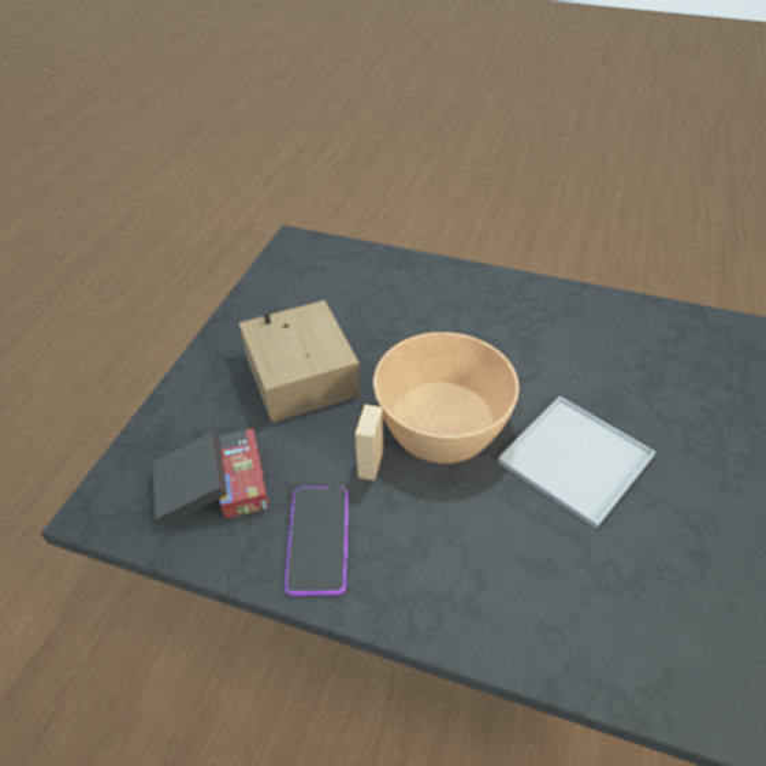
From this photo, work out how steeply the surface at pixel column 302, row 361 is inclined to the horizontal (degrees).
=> 1°.
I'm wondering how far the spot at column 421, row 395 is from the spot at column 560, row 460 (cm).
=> 23.5 cm.
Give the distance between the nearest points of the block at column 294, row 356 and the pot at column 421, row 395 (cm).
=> 3.9 cm.
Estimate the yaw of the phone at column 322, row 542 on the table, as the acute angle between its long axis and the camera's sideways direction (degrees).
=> 89°.
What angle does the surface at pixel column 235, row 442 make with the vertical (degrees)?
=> 90°.
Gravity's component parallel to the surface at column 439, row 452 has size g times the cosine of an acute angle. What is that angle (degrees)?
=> 17°.
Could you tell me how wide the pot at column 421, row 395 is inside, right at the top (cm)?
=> 20.3 cm.
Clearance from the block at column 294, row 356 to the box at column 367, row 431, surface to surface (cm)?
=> 10.5 cm.
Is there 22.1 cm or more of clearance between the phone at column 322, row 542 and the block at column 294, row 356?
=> No.
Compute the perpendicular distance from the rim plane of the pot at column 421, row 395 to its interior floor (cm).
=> 8.6 cm.
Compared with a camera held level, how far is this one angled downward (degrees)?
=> 47°.
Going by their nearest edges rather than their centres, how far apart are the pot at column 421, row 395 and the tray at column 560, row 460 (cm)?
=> 2.5 cm.
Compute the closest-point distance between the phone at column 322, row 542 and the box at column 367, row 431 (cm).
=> 3.0 cm.
